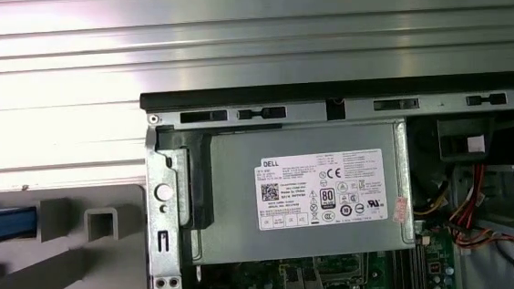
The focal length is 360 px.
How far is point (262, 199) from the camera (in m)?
0.214
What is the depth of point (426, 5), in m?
0.386
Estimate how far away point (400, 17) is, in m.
0.385
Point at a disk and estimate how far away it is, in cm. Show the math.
Pixel: (5, 224)
Endpoints: (11, 208), (13, 238)
Size in the image = sqrt((13 - 11)^2 + (238 - 208)^2) = 30 px
Real size ≈ 2.5 cm
Distance = focal length * real size / size in the image = 360 * 2.5 / 30 = 30.0 cm
